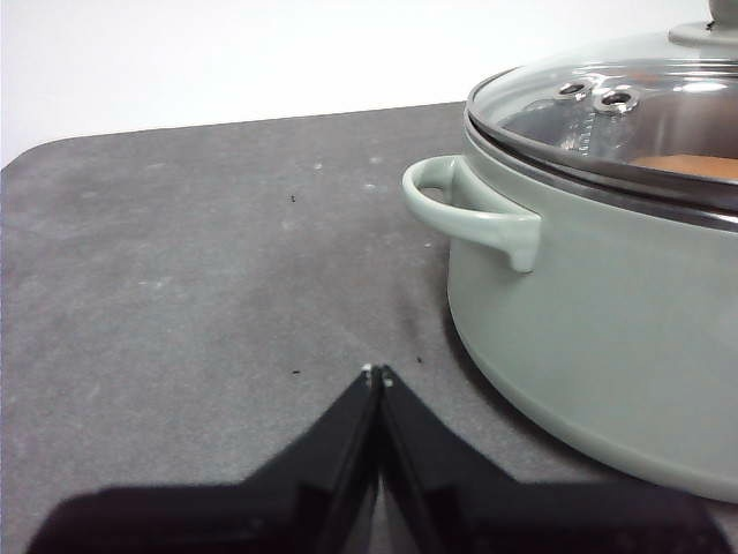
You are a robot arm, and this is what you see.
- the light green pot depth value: 19 cm
